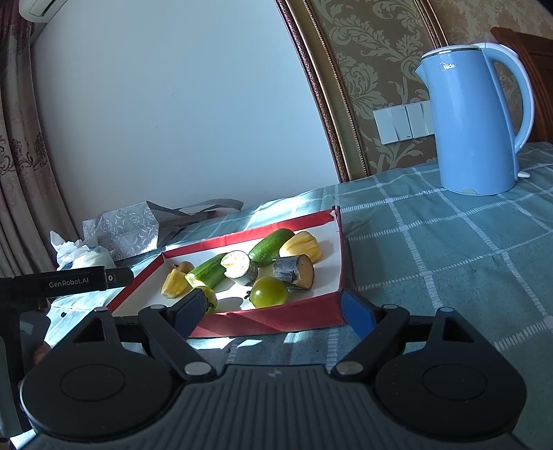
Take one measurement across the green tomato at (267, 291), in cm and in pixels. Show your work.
True span ≈ 3.6 cm
Edges: (249, 294), (287, 288)
Apparent span = sqrt((287 - 249)^2 + (294 - 288)^2) = 38 px
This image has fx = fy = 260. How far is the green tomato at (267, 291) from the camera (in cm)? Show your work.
Distance from the camera = focal length * true span / apparent span = 260 * 3.6 / 38 = 24.6 cm
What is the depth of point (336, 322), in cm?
19.4
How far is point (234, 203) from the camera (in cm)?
64.1
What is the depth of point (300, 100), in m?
0.648
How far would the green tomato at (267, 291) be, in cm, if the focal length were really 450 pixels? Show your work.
Distance from the camera = focal length * true span / apparent span = 450 * 3.6 / 38 = 42.6 cm
